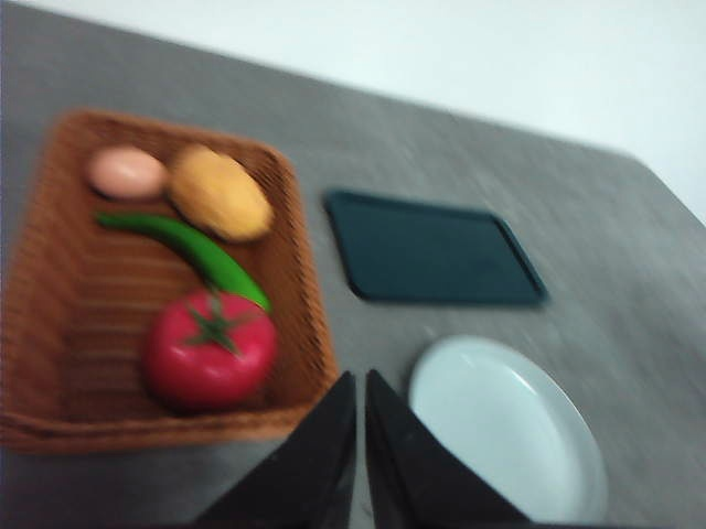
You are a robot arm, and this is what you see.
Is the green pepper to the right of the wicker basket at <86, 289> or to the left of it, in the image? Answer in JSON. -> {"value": "right"}
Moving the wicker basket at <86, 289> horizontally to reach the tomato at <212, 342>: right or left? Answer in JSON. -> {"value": "right"}
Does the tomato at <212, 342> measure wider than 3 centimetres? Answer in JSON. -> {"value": true}
